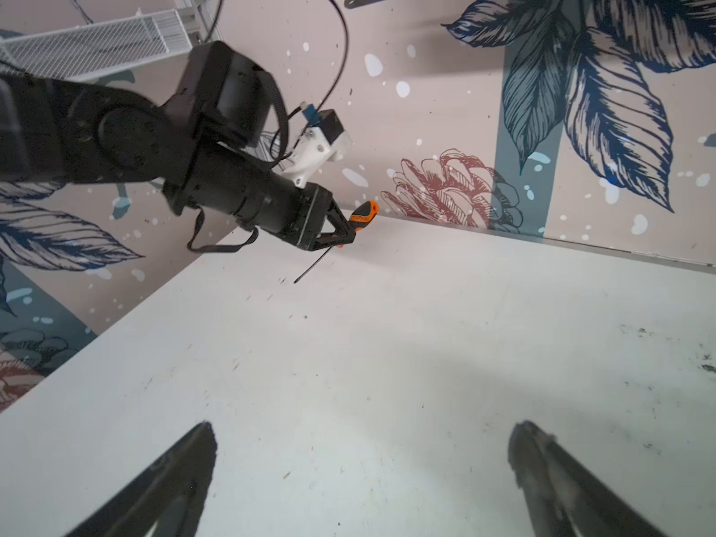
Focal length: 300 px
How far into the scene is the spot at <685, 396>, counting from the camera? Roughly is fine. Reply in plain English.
Estimated at 11 inches.
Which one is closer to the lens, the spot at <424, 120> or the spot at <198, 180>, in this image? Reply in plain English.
Looks like the spot at <198, 180>.
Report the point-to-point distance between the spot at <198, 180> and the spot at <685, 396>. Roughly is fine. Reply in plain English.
Somewhere around 19 inches.
